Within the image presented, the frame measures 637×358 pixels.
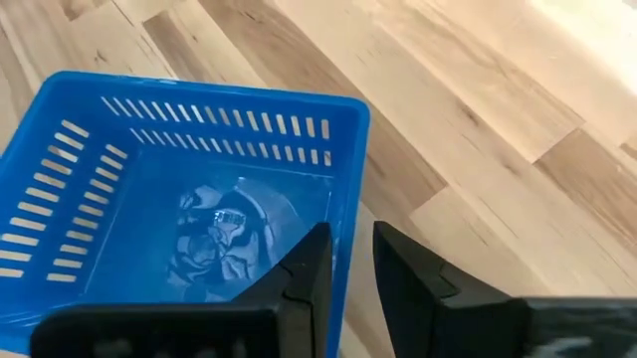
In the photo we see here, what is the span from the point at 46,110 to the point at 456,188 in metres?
0.20

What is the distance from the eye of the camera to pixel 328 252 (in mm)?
82

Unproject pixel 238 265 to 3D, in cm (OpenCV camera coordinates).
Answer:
(-4.5, 4.4, 16.6)

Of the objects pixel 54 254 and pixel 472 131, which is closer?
pixel 54 254

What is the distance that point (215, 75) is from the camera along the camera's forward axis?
21.4cm

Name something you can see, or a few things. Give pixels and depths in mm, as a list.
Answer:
- blue basket [188, 189]: 180 mm
- light wooden tabletop [478, 109]: 190 mm

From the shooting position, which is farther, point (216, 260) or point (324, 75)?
point (324, 75)

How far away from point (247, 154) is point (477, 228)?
126 mm

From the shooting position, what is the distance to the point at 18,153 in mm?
131

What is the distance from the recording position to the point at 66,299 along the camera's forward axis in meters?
0.16

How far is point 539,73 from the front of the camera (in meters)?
0.20

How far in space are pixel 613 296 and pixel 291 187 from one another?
16.7 centimetres

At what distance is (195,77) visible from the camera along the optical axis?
0.21m

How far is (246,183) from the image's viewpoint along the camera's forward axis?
179 mm

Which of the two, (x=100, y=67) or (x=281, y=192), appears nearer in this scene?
(x=281, y=192)

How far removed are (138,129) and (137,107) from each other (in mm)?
20

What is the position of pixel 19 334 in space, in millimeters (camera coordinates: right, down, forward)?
(-115, 58, 121)

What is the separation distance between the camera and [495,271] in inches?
6.19
